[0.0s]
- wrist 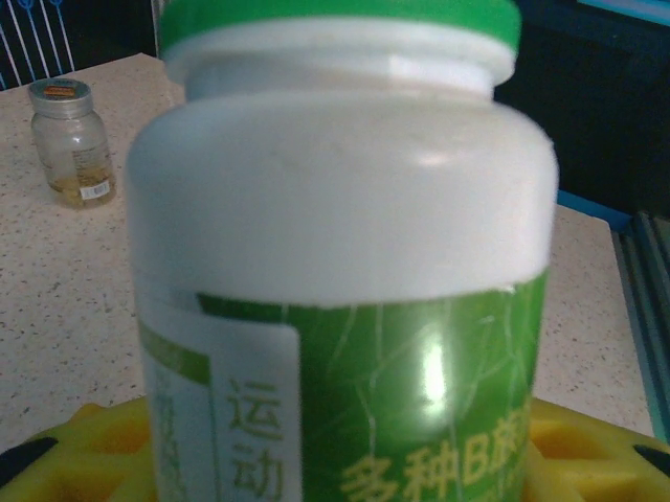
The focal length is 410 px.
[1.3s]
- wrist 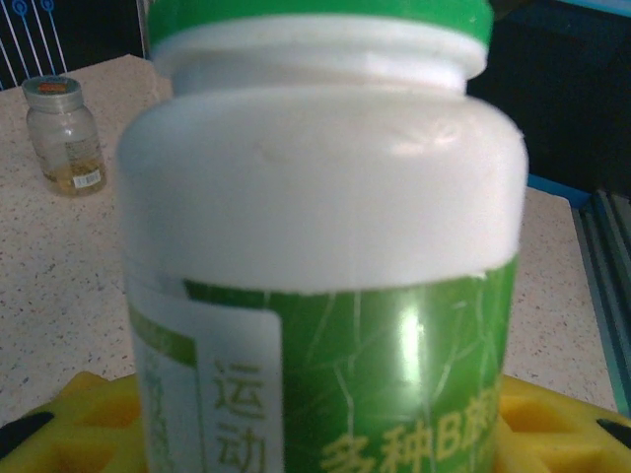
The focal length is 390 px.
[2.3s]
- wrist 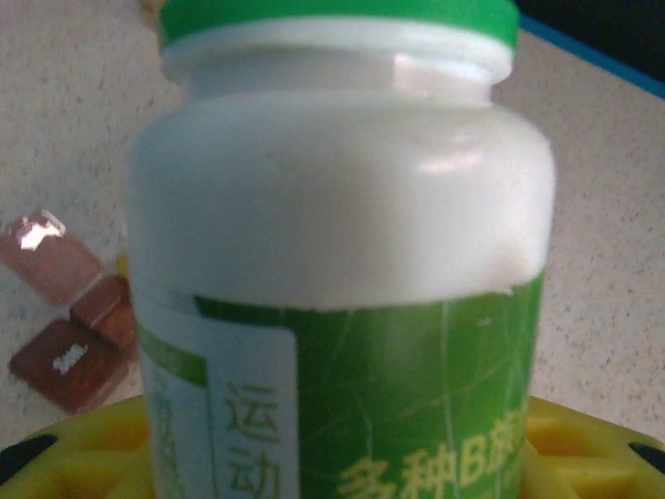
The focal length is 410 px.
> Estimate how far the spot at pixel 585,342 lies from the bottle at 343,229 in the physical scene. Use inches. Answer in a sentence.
Measured in 3D, the distance from the bottle at 343,229 to the spot at pixel 585,342 is 10.6in.
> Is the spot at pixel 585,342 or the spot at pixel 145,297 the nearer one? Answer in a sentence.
Comparing the spot at pixel 585,342 with the spot at pixel 145,297, the nearer to the camera is the spot at pixel 145,297.
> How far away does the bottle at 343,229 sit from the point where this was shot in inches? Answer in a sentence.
From the viewpoint of this photo, the bottle at 343,229 is 1.6in away.
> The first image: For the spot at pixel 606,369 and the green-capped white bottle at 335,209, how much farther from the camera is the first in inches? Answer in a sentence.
The depth gap between the green-capped white bottle at 335,209 and the farther spot at pixel 606,369 is 10.8in.
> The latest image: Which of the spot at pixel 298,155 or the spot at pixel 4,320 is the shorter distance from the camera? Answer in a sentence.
Comparing the spot at pixel 298,155 and the spot at pixel 4,320, the smaller distance from the camera belongs to the spot at pixel 298,155.
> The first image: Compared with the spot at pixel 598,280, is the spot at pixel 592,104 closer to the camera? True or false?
false
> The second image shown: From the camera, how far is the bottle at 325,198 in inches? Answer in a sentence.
The camera sees the bottle at 325,198 at a depth of 1.6in.
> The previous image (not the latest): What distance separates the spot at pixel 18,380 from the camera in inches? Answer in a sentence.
Measured from the camera, the spot at pixel 18,380 is 8.8in away.
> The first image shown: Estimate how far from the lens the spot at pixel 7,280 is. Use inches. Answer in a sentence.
From where the picture was taken, the spot at pixel 7,280 is about 11.0in away.
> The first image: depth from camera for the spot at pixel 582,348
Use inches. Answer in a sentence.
The spot at pixel 582,348 lies at roughly 13.0in from the camera.
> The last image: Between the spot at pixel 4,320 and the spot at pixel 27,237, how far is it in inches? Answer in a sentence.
Taking depth into account, the spot at pixel 27,237 and the spot at pixel 4,320 are 2.0in apart.
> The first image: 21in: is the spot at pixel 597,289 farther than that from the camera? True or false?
false
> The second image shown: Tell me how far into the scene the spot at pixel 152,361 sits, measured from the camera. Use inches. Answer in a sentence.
The camera is separated from the spot at pixel 152,361 by 1.9in.
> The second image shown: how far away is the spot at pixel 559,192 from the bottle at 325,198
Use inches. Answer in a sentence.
Going straight from the bottle at 325,198 to the spot at pixel 559,192 covers 24.0in.
